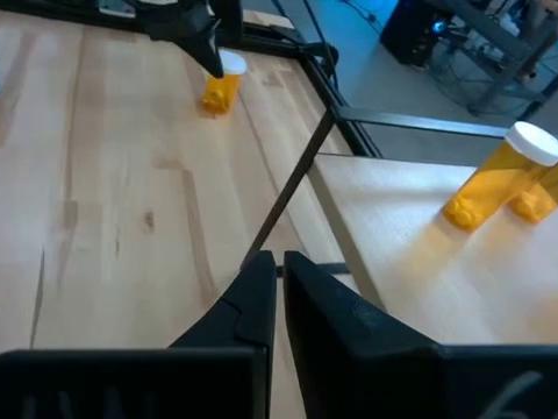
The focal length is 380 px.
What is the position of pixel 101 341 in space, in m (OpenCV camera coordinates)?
(-0.123, 0.092, 0.253)

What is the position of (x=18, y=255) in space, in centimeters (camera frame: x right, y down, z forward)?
(-19.8, 3.5, 27.1)

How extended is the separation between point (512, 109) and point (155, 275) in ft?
12.49

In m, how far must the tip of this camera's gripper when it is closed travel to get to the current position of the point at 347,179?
0.12

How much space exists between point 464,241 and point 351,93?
2.56 m

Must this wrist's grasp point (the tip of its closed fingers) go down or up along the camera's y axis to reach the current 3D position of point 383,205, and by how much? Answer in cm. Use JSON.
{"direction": "up", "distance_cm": 2.1}

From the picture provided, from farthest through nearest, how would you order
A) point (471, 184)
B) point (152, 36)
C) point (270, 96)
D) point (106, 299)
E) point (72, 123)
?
1. point (270, 96)
2. point (72, 123)
3. point (152, 36)
4. point (106, 299)
5. point (471, 184)

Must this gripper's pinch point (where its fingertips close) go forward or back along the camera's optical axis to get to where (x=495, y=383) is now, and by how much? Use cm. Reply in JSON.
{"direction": "back", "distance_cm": 7.2}

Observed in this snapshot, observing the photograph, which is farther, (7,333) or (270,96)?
(270,96)

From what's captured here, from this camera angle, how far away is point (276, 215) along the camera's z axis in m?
0.26

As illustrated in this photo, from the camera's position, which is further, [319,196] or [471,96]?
[471,96]

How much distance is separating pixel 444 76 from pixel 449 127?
3610 millimetres

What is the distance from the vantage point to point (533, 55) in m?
3.02

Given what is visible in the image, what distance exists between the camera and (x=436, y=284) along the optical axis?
0.19 m

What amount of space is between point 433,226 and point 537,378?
0.622 ft

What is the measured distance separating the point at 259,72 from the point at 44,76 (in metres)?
0.30

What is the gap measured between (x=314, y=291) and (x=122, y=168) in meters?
0.34

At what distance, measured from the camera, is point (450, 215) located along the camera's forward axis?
0.742 ft

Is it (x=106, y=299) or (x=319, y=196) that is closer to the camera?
(x=319, y=196)

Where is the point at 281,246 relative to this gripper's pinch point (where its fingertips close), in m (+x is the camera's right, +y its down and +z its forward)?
(0.000, 0.017, 0.259)

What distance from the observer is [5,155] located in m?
0.33

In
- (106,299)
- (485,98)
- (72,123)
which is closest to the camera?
(106,299)

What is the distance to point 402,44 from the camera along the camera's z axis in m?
3.39

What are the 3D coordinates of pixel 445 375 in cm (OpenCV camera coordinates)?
(1.6, 1.6, 3.8)

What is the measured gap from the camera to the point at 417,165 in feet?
0.83

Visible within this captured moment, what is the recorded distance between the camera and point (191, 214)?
0.36 meters

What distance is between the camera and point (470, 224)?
8.74 inches
